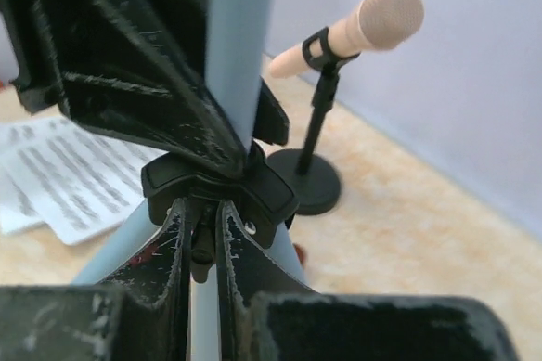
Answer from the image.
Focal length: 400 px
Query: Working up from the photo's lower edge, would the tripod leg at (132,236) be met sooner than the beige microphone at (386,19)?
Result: Yes.
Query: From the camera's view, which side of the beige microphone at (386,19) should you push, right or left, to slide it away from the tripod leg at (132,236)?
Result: Left.
